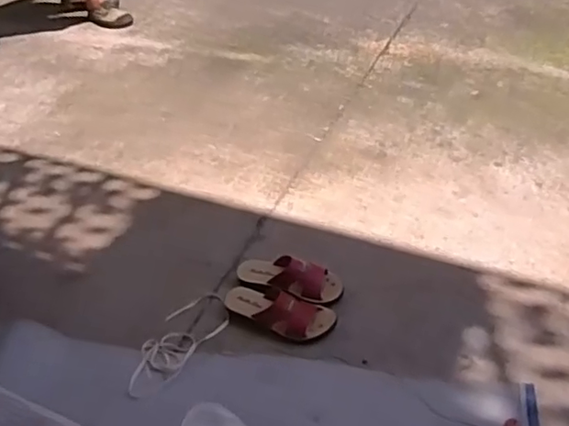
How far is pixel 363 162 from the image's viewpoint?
1.55m

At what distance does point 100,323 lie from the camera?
1258 millimetres

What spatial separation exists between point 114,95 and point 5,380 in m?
1.16

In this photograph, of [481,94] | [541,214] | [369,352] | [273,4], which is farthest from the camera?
[273,4]

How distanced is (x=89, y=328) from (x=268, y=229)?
45.6 cm

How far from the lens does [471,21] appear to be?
84.49 inches

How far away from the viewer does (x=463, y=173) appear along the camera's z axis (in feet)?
4.84

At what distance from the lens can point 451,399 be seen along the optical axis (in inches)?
39.53

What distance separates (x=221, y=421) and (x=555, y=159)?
3.895 ft

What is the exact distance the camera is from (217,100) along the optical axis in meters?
1.90

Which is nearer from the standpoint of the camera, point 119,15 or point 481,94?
point 481,94

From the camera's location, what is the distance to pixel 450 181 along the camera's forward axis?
1.46 m

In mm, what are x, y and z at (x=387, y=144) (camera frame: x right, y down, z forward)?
(285, -189, 1605)

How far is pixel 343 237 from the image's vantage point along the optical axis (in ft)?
4.50

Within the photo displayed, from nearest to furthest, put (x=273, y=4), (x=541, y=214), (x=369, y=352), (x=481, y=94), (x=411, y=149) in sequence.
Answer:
(x=369, y=352)
(x=541, y=214)
(x=411, y=149)
(x=481, y=94)
(x=273, y=4)

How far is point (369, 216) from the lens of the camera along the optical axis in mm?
1407

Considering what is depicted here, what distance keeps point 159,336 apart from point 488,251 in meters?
0.73

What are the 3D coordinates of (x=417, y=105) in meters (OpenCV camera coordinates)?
(0.399, -0.324, 1.749)

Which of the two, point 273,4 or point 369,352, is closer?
point 369,352

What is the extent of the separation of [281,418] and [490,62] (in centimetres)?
136.5

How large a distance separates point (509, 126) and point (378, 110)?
0.38 metres

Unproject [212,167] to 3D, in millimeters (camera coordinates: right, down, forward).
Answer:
(-198, -125, 1599)

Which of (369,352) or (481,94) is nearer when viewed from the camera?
(369,352)
